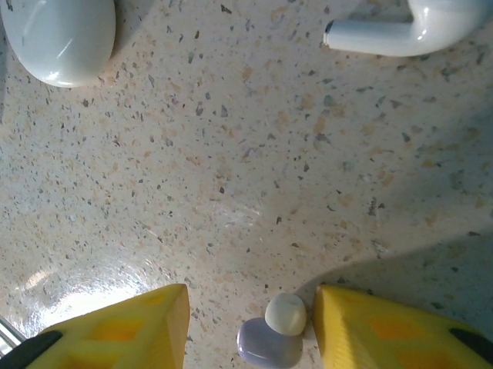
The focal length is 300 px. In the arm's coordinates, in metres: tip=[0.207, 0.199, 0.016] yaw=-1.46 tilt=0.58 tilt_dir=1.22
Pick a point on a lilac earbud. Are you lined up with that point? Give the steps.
Lilac earbud: pixel (271, 342)
Going straight down, the gripper lands at: (266, 285)
Offset right in the picture ~ 0.007 m
Offset up in the picture ~ -0.012 m
Picture right, in the arm's axes = (cos(yaw), sin(yaw)) = (cos(-1.46), sin(-1.46)) = (0.111, -0.994)
Picture up, in the arm's axes = (-sin(yaw), cos(yaw)) = (0.994, 0.111)
Move = offset right * picture right + offset up * picture up = 0.007 * (0.111, -0.994) + (-0.012) * (0.994, 0.111) = (-0.011, -0.008) m
Target = tip + move = (0.207, 0.199) + (-0.011, -0.008) = (0.196, 0.191) m
Length of the move = sqrt((-0.011)**2 + (-0.008)**2) = 0.014 m
Lined up (within 0.02 m)? 0.014 < 0.02, so yes
